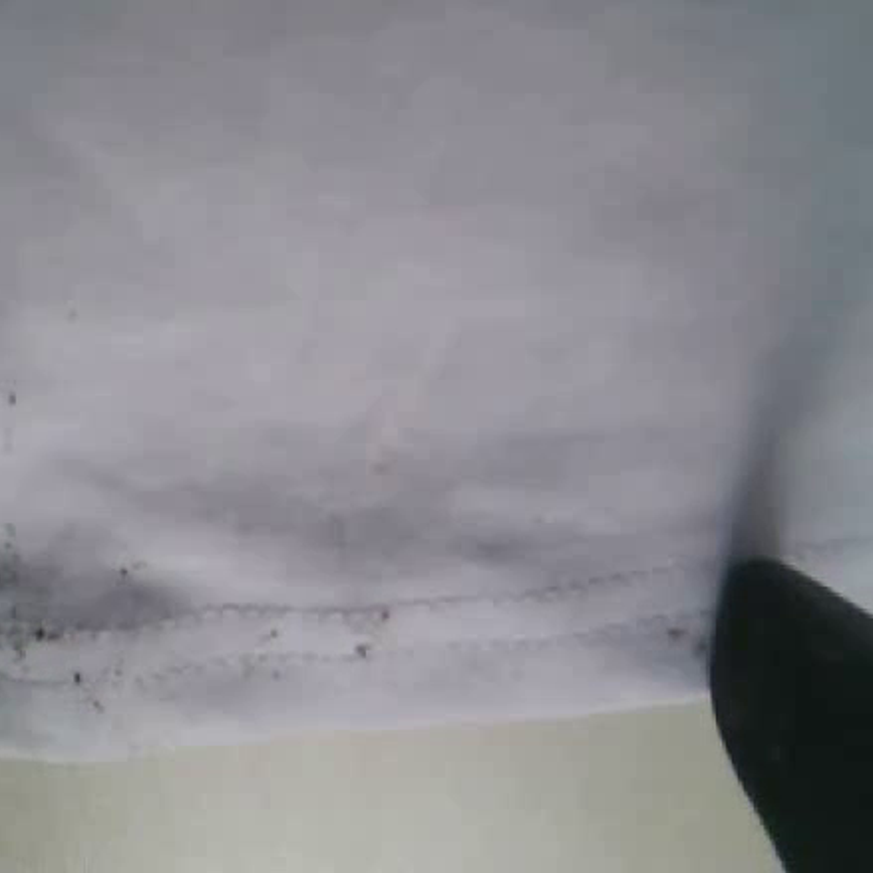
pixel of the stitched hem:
(354, 645)
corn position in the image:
No corn in view.
